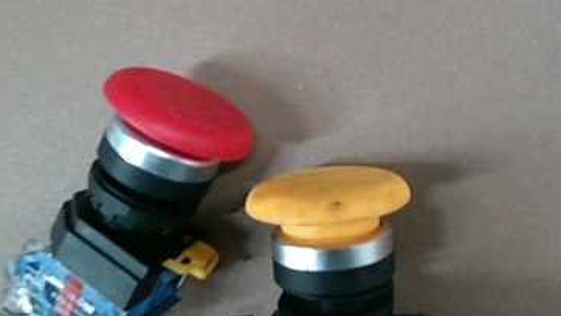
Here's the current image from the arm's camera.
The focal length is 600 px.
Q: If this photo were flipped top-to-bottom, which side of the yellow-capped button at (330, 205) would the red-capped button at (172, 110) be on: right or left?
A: left
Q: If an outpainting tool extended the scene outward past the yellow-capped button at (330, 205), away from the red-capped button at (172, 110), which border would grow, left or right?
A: right
